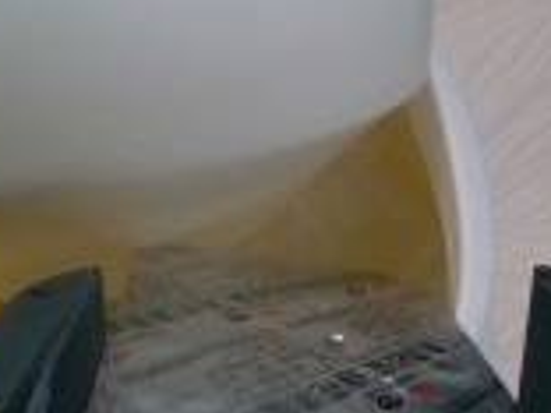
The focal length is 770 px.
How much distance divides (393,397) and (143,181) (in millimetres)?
45

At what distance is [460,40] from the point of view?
49.9 centimetres

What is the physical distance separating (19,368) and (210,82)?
1.88 inches

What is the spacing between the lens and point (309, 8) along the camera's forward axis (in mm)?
109

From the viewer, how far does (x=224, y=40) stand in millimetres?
103

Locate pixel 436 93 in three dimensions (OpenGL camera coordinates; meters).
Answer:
(0.030, 0.021, -0.146)

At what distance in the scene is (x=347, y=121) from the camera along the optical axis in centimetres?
12.0

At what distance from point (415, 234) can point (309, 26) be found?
0.275ft

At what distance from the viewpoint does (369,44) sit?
0.118 m

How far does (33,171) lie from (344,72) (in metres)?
0.047

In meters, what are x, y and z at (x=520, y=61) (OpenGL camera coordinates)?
(0.153, 0.089, -0.495)

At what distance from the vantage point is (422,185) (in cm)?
16.8

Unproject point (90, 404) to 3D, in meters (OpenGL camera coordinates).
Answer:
(-0.022, -0.024, -0.090)

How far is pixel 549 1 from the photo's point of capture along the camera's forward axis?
55.8 centimetres

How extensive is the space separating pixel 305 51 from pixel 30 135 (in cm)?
4.0

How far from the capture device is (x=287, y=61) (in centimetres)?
10.9

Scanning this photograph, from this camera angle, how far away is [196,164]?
0.109 m
